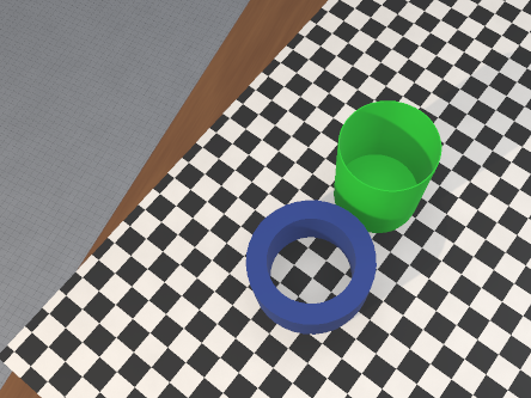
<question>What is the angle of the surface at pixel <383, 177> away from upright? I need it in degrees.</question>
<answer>90°</answer>
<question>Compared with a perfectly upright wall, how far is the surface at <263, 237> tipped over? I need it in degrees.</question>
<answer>89°</answer>
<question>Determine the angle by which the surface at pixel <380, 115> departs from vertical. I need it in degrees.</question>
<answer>0°</answer>
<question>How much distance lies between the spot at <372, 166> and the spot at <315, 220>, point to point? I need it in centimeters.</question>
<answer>10 cm</answer>
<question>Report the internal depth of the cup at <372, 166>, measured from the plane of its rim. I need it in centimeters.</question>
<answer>9 cm</answer>
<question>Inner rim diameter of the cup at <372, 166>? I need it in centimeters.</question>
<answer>8 cm</answer>
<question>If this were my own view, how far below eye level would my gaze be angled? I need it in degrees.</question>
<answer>65°</answer>
